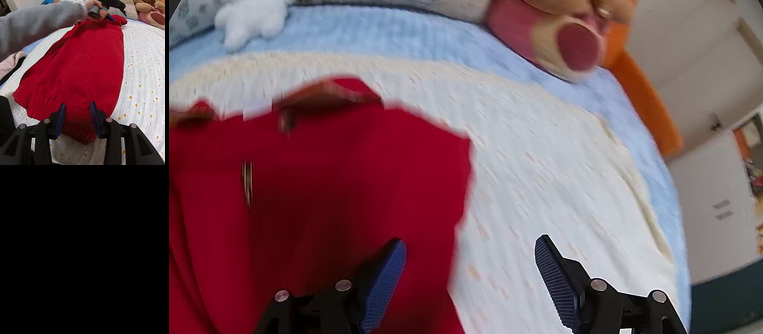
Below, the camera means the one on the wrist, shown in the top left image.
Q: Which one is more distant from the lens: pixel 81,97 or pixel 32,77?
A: Pixel 32,77, I'd say.
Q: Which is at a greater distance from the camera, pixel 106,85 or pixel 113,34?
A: Pixel 113,34 is the more distant one.
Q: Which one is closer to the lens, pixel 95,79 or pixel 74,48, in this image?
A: Pixel 95,79 is closer.
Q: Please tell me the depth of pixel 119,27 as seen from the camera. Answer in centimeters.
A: Maybe 28.6 cm.
